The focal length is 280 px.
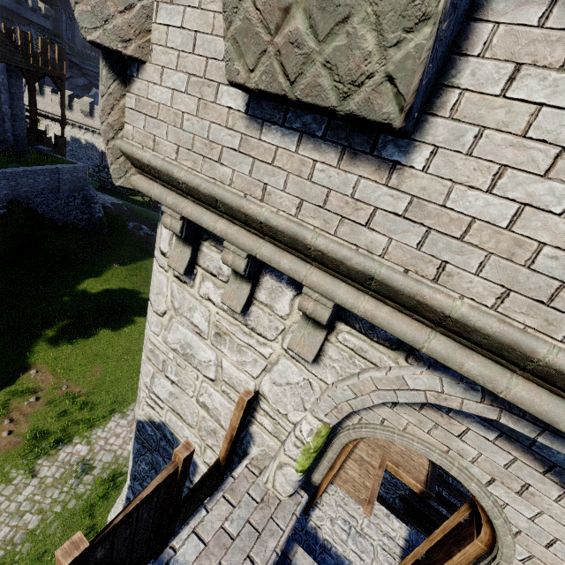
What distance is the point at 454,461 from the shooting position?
3.26 metres

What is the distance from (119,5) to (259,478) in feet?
17.7

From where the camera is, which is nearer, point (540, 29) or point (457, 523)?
point (540, 29)

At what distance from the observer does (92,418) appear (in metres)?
14.5

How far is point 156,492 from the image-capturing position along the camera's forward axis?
251 centimetres

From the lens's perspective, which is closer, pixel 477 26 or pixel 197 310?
pixel 477 26

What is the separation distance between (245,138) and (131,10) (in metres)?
1.65

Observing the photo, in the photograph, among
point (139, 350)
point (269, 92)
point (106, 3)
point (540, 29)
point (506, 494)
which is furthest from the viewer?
point (139, 350)

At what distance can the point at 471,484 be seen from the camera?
10.3 feet

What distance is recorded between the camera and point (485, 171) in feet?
5.32

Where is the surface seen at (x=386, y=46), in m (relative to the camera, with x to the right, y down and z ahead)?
(0.51, -1.17, 1.40)

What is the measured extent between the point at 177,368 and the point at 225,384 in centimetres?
103

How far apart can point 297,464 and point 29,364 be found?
63.4ft

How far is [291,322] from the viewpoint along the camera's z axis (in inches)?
125

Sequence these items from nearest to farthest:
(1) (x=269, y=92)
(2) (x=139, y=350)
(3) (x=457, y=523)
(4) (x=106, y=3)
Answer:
1. (1) (x=269, y=92)
2. (4) (x=106, y=3)
3. (3) (x=457, y=523)
4. (2) (x=139, y=350)

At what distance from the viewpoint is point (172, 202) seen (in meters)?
3.13

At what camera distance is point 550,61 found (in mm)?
1394

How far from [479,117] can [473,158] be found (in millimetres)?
210

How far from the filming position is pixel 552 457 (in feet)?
9.14

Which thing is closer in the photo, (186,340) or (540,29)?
(540,29)

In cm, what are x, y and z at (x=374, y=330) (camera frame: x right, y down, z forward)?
(88, 46, 269)

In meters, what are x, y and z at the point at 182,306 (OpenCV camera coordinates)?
(-1.47, 0.36, 4.14)

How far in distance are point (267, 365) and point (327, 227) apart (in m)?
2.06
